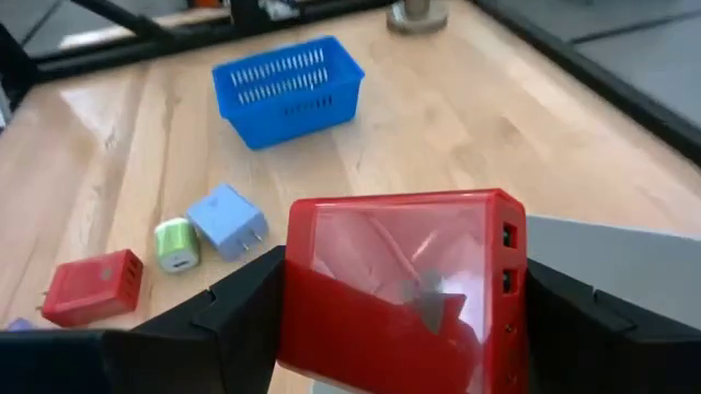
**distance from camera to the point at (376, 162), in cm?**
From the lens, the point at (376, 162) is about 36.2 centimetres away.

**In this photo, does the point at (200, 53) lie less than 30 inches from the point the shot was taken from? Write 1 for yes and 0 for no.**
1

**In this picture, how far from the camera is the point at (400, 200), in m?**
The point at (400, 200) has a depth from the camera of 0.084 metres.

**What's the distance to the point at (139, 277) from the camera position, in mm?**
The z-distance from the camera to the point at (139, 277) is 294 millimetres.

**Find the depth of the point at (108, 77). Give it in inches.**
Measured from the camera, the point at (108, 77) is 21.4 inches away.

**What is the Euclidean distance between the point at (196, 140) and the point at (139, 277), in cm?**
Between the point at (196, 140) and the point at (139, 277), the distance is 18.1 centimetres.

